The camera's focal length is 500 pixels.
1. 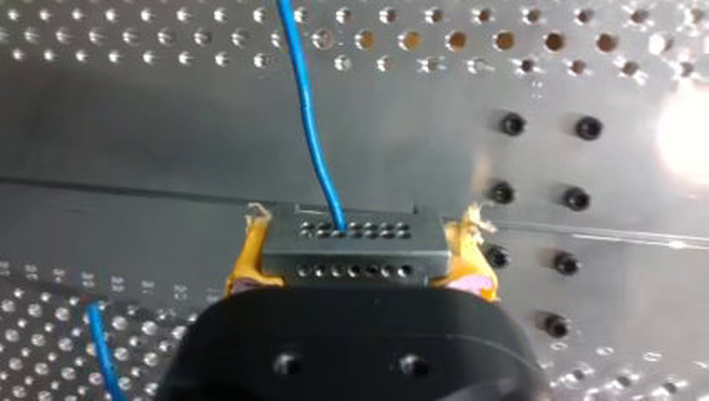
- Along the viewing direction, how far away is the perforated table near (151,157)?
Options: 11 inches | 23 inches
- 11 inches
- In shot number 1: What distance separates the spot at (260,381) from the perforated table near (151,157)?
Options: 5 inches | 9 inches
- 9 inches
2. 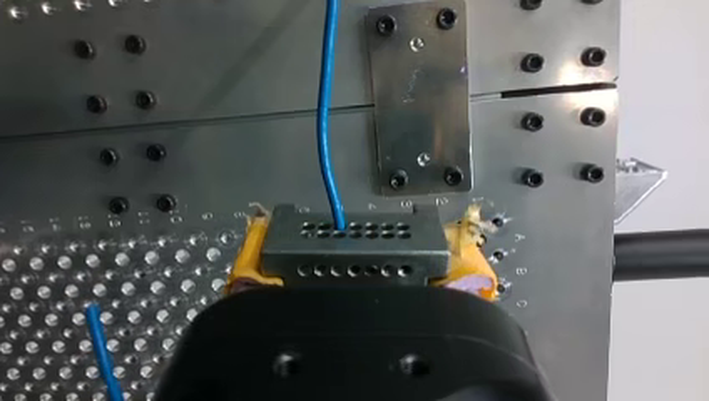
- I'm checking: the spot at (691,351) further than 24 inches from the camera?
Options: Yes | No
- No
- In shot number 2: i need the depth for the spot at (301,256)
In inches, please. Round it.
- 4 inches
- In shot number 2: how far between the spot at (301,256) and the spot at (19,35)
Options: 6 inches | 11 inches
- 11 inches
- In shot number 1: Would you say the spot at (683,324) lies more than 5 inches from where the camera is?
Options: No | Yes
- Yes
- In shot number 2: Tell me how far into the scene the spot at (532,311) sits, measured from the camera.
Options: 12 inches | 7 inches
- 12 inches
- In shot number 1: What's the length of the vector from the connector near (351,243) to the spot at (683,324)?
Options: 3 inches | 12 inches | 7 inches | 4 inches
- 7 inches
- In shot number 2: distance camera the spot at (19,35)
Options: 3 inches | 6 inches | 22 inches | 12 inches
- 12 inches
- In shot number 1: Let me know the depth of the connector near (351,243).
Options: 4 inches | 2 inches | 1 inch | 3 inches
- 4 inches
